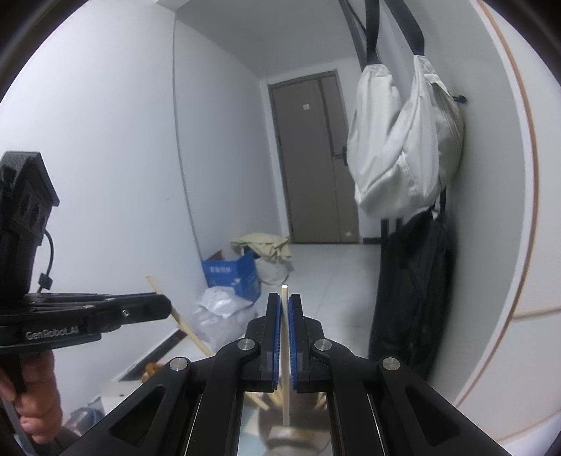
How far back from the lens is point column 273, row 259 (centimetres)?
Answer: Point column 273, row 259 lies at roughly 159.1 centimetres from the camera.
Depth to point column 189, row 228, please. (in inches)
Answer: In camera coordinates, point column 189, row 228 has a depth of 51.5 inches.
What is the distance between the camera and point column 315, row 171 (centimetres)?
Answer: The camera sees point column 315, row 171 at a depth of 233.9 centimetres.
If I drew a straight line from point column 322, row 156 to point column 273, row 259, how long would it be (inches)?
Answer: The distance from point column 322, row 156 to point column 273, row 259 is 51.6 inches.
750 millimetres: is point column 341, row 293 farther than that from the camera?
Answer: Yep
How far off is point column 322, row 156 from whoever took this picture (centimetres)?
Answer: Relative to the camera, point column 322, row 156 sits at a depth of 226.4 centimetres.
